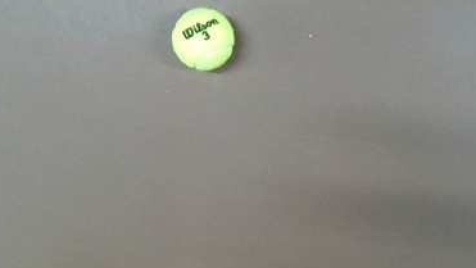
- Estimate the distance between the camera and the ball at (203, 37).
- 52.9 centimeters
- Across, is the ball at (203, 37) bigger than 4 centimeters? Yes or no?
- Yes
